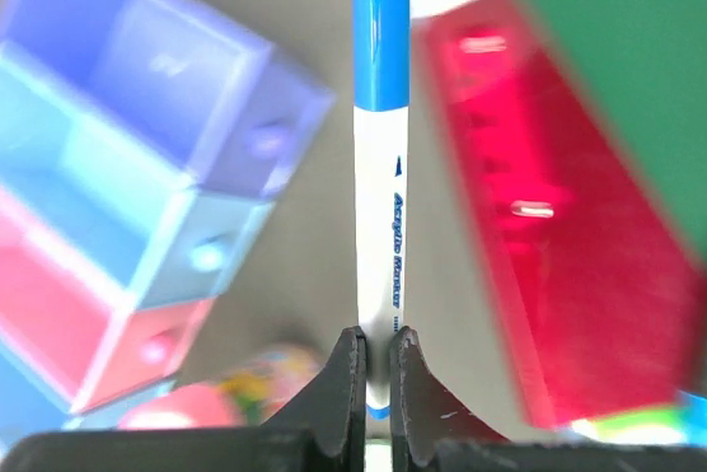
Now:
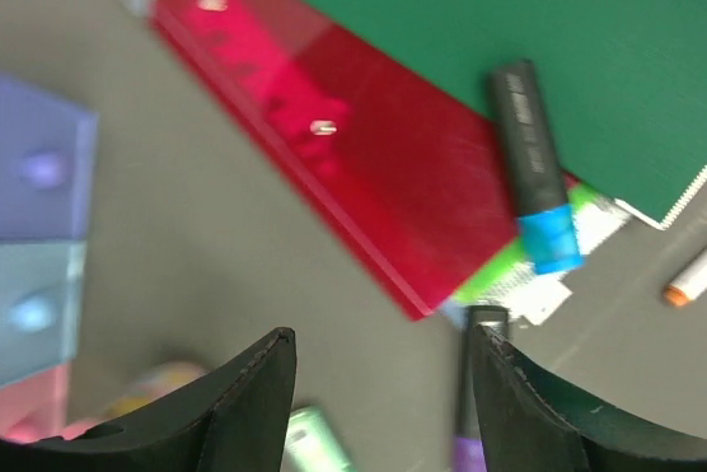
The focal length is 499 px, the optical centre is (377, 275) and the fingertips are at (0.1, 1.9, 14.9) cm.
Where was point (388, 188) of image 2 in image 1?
[568, 296]
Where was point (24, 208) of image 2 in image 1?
[239, 169]
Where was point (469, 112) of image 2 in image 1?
[684, 261]
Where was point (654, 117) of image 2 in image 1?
out of view
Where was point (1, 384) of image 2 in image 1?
[163, 304]
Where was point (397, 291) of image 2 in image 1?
[529, 393]
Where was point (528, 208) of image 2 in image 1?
[700, 389]
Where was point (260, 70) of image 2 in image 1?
[495, 126]
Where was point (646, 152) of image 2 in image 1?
out of view
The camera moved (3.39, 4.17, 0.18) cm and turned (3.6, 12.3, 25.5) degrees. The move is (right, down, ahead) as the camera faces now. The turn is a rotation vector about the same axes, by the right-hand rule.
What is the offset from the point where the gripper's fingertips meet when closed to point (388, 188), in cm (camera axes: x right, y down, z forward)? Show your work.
Same point in image 1: (568, 296)
Lens distortion: small
Corrected for the turn = (568, 296) rotated by (-3.6, -12.3, -25.5) degrees = (454, 268)
Parallax in y = 268 - 188 = 80 px
Pixels from centre = 268 - 275 = -7 px
Depth = (focal length * move down - pixels from centre * move ahead) / parallax = (499 * 4.17 - (-7) * 0.18) / 80 = (2080.83 - (-1.26)) / 80 = 2082.09 / 80 = 26.0 cm
Right of the camera = (x - centre x) * depth / focal length = (388 - 377) * 26.0 / 499 = 0.6 cm
Down from the camera = (y - centre y) * depth / focal length = (188 - 275) * 26.0 / 499 = -4.5 cm
Offset = (right, down, depth) - fingertips = (0.6, -4.5, 26.0) - (0.1, 1.9, 14.9) = (0.5, -6.4, 11.1) cm
Between the fingers? no
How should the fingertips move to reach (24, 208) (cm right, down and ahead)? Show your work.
Same point in image 1: (239, 169)
Lens distortion: small
Corrected for the turn = (239, 169) rotated by (-3.6, -12.3, -25.5) degrees = (90, 292)
Parallax in y = 292 - 208 = 84 px
Pixels from centre = 292 - 275 = 17 px
Depth = (focal length * move down - pixels from centre * move ahead) / parallax = (499 * 4.17 - 17 * 0.18) / 84 = (2080.83 - 3.06) / 84 = 2077.77 / 84 = 24.7 cm
Right of the camera ≈ -17.7 cm
Down from the camera ≈ -3.4 cm
Offset = (right, down, depth) - fingertips = (-17.7, -3.4, 24.7) - (0.1, 1.9, 14.9) = (-17.8, -5.3, 9.8) cm
Between the fingers? no
